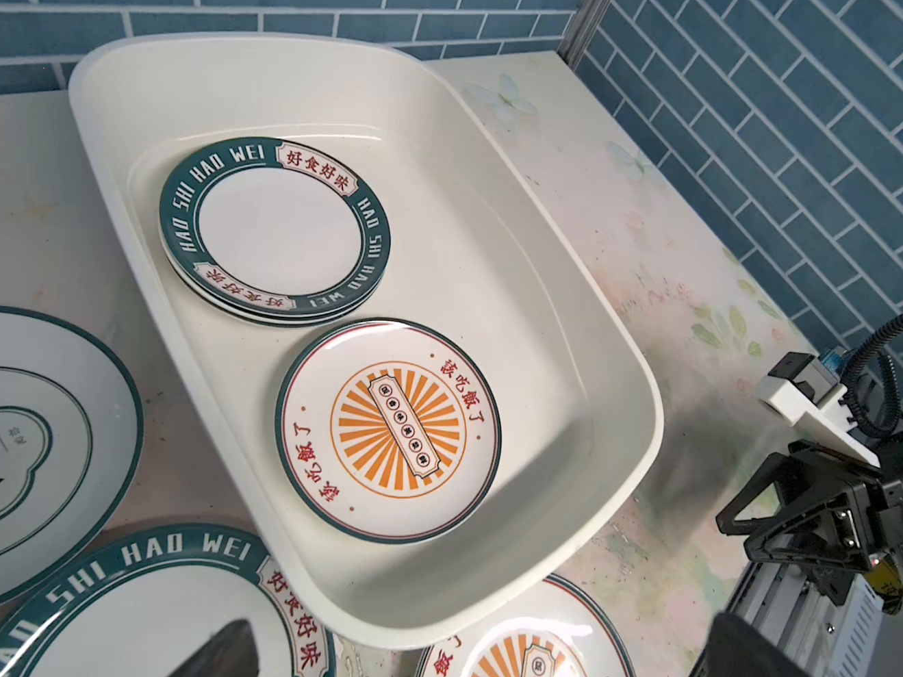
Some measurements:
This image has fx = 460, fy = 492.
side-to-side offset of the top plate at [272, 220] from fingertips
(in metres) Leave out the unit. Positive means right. -0.178
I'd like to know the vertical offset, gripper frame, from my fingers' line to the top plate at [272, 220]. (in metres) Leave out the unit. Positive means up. 0.017
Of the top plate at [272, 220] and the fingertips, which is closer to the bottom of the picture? the fingertips
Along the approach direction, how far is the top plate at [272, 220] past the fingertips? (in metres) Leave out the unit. 0.357
